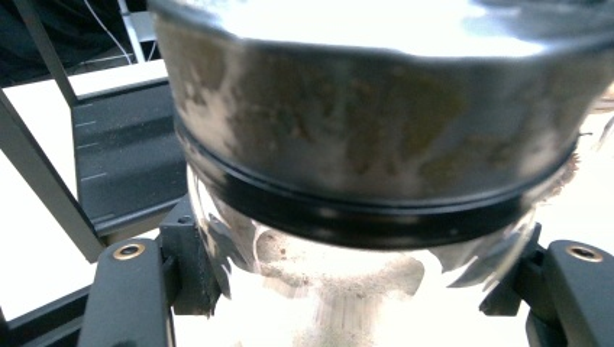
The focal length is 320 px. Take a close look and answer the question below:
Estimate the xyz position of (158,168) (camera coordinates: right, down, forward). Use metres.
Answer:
(-0.106, -0.004, 0.224)

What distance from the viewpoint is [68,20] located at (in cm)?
172.0

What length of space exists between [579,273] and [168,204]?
7.54 inches

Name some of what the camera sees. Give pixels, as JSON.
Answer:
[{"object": "jar", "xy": [377, 145]}]

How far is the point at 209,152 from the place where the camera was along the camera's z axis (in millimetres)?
53

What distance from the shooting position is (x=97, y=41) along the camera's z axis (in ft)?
6.084

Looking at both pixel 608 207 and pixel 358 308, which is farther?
pixel 608 207

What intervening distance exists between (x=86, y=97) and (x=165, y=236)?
1.003 feet

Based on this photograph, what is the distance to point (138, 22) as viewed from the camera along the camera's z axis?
1.693m

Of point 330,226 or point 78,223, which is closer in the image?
point 330,226

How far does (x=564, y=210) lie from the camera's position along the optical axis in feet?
0.692

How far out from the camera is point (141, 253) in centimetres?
6.9

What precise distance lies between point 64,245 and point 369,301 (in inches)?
8.08

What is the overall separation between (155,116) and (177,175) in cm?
9.8

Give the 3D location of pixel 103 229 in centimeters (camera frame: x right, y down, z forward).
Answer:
(-11.5, 3.1, 17.7)

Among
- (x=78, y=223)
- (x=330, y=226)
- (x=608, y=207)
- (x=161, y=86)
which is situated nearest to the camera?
(x=330, y=226)

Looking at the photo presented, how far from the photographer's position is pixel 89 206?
0.638ft

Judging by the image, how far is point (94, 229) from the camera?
0.175 meters
